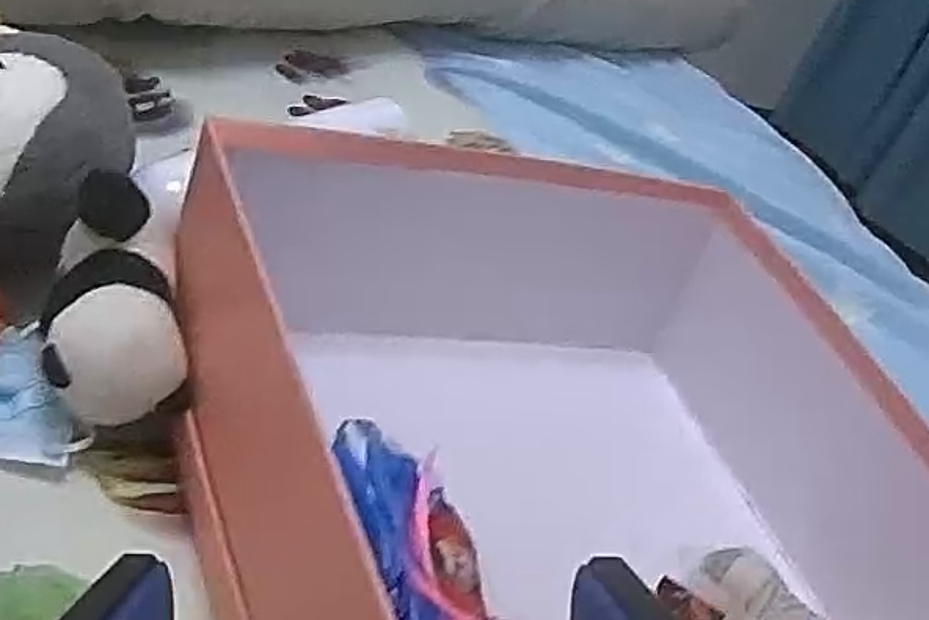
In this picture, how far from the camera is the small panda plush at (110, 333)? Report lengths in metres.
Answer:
0.480 m
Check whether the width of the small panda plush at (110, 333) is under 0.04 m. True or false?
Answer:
False
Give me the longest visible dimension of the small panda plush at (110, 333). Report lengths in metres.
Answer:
0.112 m
